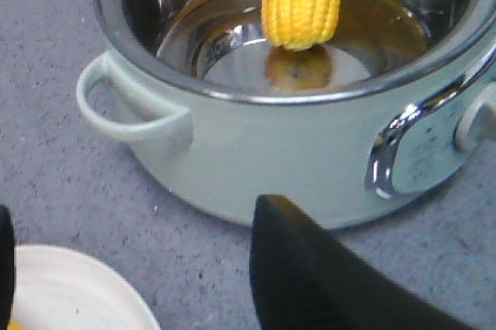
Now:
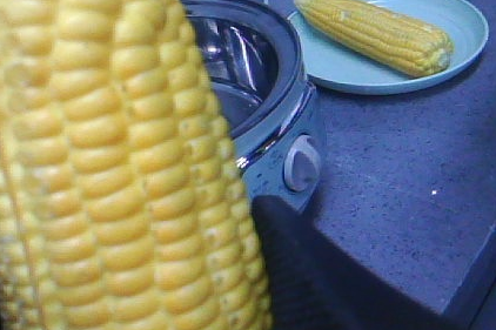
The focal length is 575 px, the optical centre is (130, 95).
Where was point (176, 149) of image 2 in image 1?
moved
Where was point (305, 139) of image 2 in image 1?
[495, 87]
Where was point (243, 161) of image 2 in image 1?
[413, 110]
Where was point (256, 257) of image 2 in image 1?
moved
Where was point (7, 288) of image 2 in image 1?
moved
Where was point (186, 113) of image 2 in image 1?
moved
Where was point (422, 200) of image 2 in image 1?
out of view
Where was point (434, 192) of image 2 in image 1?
out of view
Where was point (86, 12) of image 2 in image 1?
out of view
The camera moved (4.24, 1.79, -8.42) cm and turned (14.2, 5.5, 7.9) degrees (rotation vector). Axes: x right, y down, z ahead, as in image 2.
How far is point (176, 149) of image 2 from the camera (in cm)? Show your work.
Match in image 1: it moved, so can't triangulate
Estimated depth: about 8.8 cm
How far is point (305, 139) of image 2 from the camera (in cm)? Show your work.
Match in image 1: (495, 87)
Lens distortion: small
Corrected for the turn = (495, 87) rotated by (-14.2, -5.5, -7.9) degrees = (432, 183)
Shift in x = 432 - 305 = 127 px
Pixels from centre = 432 - 130 = 302 px
Depth = (focal length * move right - pixels from centre * move ahead) / shift = (575 * 4.24 - 302 * (-8.42)) / 127 = (2438 - (-2542.84)) / 127 = 4980.84 / 127 = 39.2 cm
